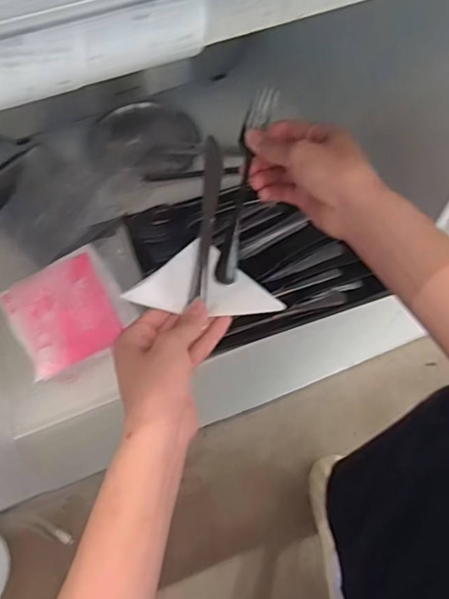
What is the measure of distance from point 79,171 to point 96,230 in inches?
5.04

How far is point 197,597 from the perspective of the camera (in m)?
0.755

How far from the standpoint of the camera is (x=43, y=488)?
2.486 ft

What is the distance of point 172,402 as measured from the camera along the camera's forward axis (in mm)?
384

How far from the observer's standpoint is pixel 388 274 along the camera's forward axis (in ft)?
1.322

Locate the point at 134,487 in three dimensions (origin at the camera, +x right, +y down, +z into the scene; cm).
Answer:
(-6.4, 13.3, 35.5)

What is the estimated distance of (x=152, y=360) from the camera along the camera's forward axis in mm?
400

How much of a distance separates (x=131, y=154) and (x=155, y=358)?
0.395 metres

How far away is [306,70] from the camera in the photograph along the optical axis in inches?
27.89

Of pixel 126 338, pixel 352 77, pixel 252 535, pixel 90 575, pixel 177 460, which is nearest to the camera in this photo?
pixel 90 575

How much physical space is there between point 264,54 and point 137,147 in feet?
0.818

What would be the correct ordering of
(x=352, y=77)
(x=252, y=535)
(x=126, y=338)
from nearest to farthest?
(x=126, y=338) → (x=352, y=77) → (x=252, y=535)

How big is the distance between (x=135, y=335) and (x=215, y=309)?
0.080 metres

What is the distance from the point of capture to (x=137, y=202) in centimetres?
64.5

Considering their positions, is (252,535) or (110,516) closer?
(110,516)

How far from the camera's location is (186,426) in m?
0.391

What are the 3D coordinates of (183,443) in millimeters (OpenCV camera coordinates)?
(-32, 110, 386)

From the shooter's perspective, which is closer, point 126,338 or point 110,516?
point 110,516

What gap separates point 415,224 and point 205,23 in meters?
0.247

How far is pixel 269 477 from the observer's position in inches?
34.12

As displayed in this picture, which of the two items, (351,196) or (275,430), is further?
(275,430)

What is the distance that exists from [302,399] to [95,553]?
2.035ft

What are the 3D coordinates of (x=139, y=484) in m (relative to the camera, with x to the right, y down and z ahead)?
(-0.060, 0.131, 0.357)
